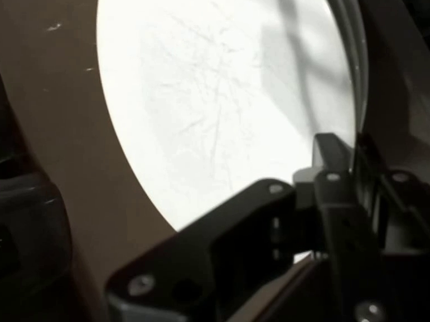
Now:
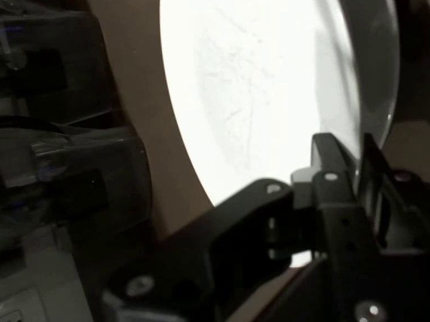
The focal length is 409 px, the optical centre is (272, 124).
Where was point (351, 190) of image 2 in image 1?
on the gripper
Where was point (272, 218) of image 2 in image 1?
on the gripper
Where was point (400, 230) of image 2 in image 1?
on the gripper
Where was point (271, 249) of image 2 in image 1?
on the gripper
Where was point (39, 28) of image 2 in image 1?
out of view
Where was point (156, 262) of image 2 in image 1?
on the gripper
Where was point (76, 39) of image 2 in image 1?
out of view
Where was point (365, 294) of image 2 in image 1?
on the gripper
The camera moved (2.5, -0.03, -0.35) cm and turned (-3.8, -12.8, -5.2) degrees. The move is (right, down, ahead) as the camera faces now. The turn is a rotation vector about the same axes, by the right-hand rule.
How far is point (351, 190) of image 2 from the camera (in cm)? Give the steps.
Match in image 1: it moves with the camera, so can't triangulate
Depth by eye ≈ 12.4 cm
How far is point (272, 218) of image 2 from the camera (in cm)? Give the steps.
Match in image 1: it moves with the camera, so can't triangulate
Depth by eye ≈ 11.6 cm
